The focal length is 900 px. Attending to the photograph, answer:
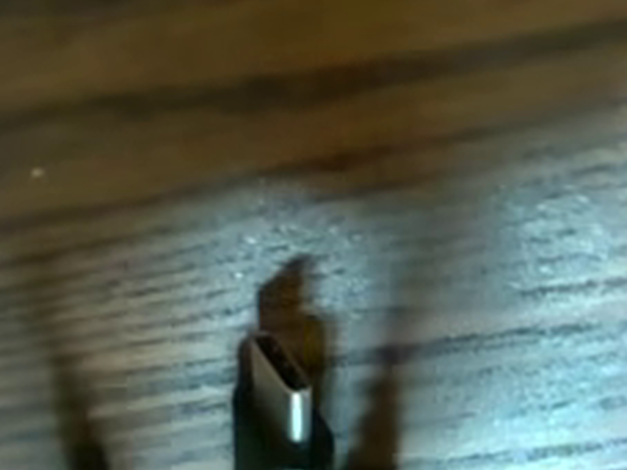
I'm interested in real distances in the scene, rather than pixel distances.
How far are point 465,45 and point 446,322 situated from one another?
1.06 inches

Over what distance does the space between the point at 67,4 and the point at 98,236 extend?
2.1cm

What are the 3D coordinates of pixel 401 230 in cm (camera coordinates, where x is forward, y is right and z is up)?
(7.6, 0.7, 0.0)

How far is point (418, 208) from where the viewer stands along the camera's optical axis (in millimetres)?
75

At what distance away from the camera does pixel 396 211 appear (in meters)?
0.07

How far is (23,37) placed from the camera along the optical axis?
66 mm

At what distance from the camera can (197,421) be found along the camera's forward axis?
0.297 feet

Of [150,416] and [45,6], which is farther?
[150,416]

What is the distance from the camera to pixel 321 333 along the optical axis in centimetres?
8.3

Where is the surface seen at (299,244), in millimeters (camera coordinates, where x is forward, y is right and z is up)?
(77, -1, -1)

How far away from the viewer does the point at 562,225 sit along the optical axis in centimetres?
7.6

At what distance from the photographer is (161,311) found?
0.08m

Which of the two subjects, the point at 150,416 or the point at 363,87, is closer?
the point at 363,87

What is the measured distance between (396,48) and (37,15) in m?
0.03

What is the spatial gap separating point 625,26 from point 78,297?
0.167ft

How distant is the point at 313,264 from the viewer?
78 millimetres

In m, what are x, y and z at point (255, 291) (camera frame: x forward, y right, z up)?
(0.080, -0.005, -0.005)

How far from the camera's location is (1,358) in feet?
0.28

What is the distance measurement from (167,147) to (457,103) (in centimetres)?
2.3
